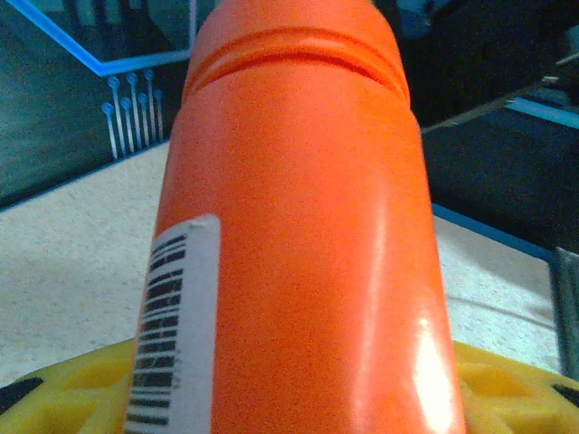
- the surface at <29, 188> observed depth (millimeters): 511
- relative depth the surface at <29, 66> wrt the surface at <432, 257> (millimeters): 394
- Euclidean distance the surface at <469, 60> to the surface at <432, 257> (millimeters): 120
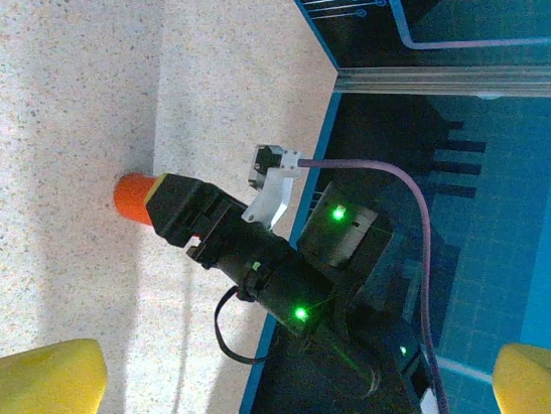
- the surface at <546, 11> observed depth (millimeters): 541
- relative depth the surface at <111, 190> wrt the surface at <516, 405> (millimeters): 341
- Euclidean distance the surface at <348, 25> to the surface at <75, 270> (millimeters): 593
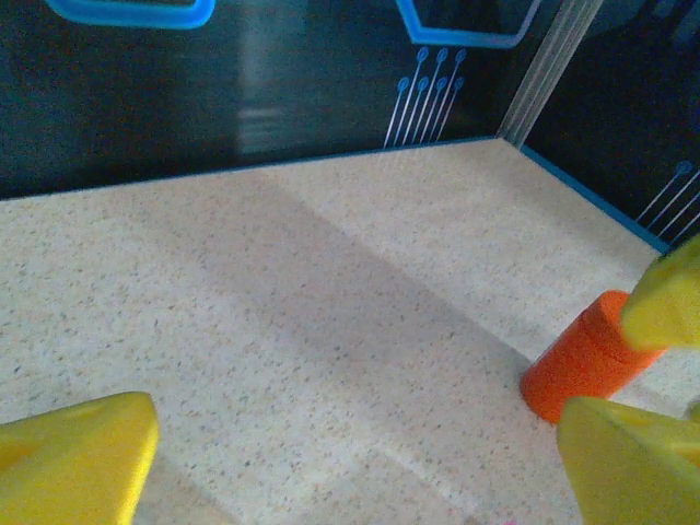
- the surface at <644, 31> observed depth (millimeters): 581
- relative depth the surface at <524, 237> wrt the surface at <333, 373> (millimeters): 201
- Euclidean distance the surface at <106, 109> to the surface at <333, 373> (millimeters): 316
